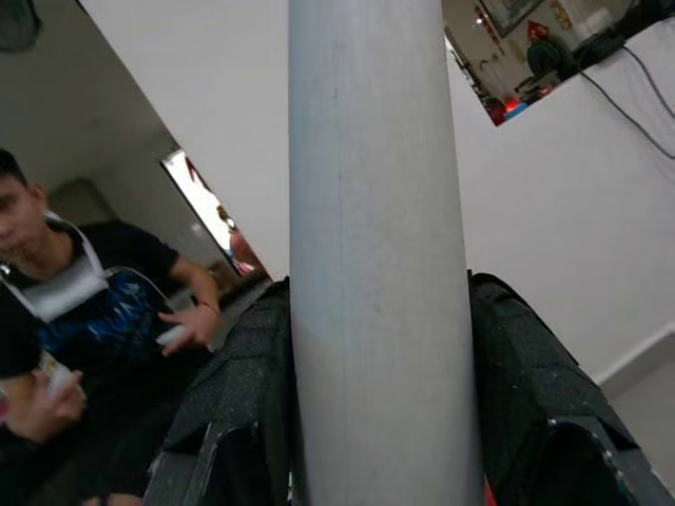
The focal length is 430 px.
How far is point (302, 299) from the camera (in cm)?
7.6
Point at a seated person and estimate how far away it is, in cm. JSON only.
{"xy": [74, 307], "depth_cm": 98.1}
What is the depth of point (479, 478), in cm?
7.6
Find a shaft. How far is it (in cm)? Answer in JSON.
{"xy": [373, 264], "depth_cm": 7.0}
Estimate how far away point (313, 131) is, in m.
0.08
